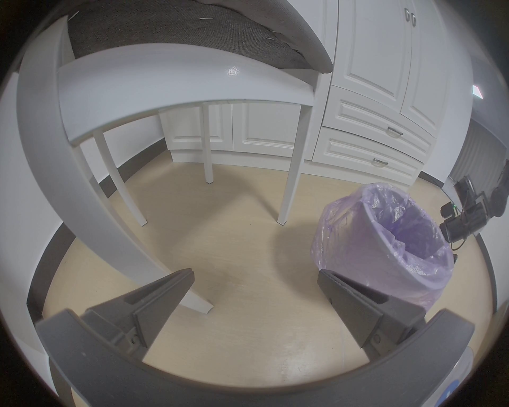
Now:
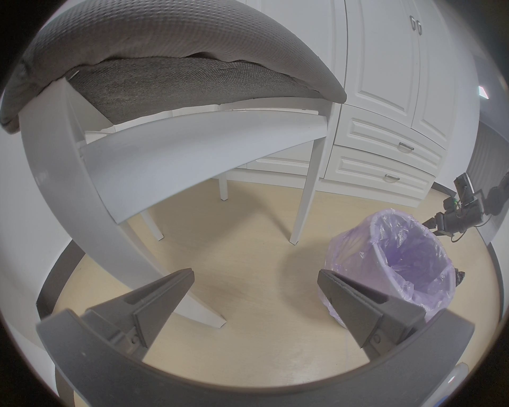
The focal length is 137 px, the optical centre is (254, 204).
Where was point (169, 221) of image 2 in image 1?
[152, 206]
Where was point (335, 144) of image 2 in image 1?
[323, 125]
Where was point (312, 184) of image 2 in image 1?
[298, 160]
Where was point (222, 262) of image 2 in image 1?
[207, 244]
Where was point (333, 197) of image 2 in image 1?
[320, 179]
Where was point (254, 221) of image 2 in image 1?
[241, 203]
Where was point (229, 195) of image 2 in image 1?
[215, 178]
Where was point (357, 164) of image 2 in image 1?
[345, 146]
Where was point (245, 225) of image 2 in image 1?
[231, 207]
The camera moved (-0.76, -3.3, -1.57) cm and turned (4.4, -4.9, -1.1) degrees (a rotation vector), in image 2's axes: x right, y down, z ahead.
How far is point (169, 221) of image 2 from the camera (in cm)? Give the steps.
Same point in image 1: (152, 206)
Lens distortion: too large to triangulate
Depth by eye ≈ 52.8 cm
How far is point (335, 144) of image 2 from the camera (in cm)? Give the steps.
Same point in image 1: (323, 125)
Lens distortion: too large to triangulate
Depth by eye ≈ 53.7 cm
